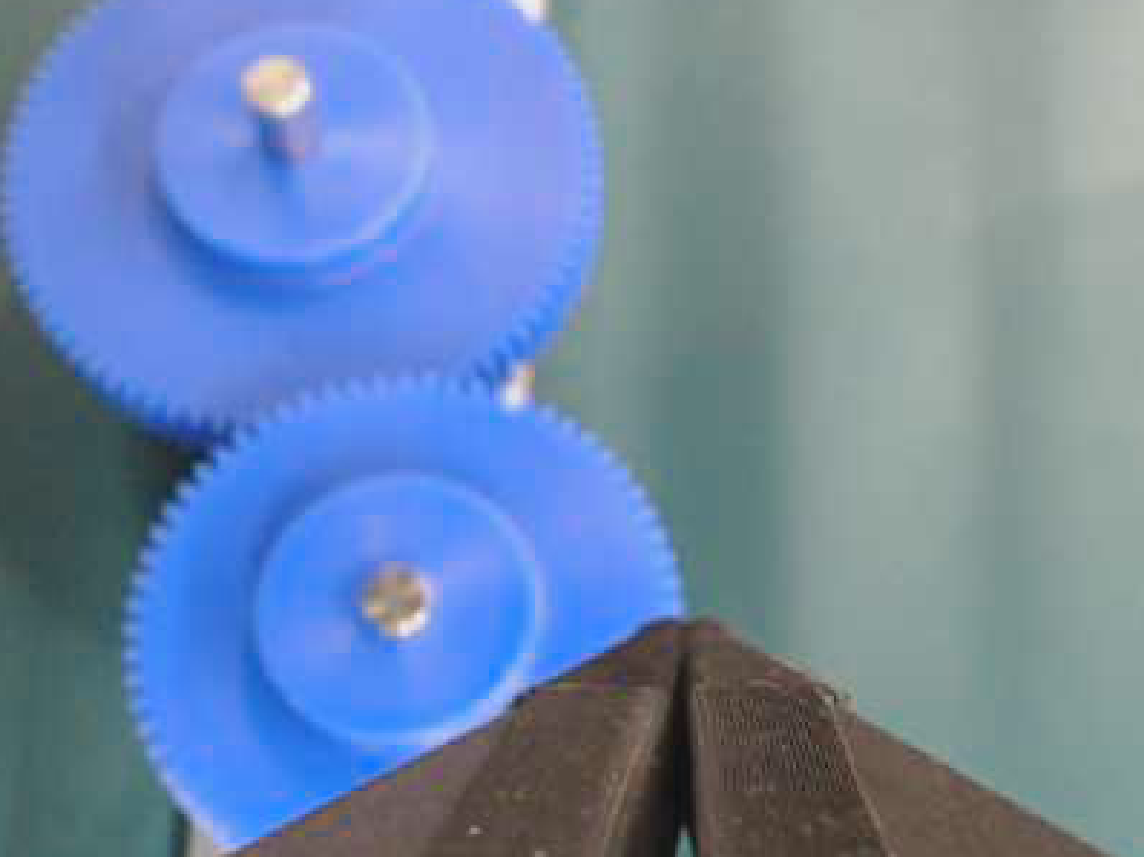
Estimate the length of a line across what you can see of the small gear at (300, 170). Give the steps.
True size ~ 12.6 cm
Endpoints: (1, 232), (589, 111)
Size in pixels = sqrt((589 - 1)**2 + (232 - 111)**2) = 600 px
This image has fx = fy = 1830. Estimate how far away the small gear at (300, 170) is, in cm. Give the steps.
Depth = focal length * true size / size in pixels = 1830 * 12.6 / 600 = 38.4 cm
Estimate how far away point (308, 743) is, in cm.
31.7
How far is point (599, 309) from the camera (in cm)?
44.1
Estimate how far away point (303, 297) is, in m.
0.373
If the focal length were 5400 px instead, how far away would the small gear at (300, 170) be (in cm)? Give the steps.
Depth = focal length * true size / size in pixels = 5400 * 12.6 / 600 = 113.4 cm
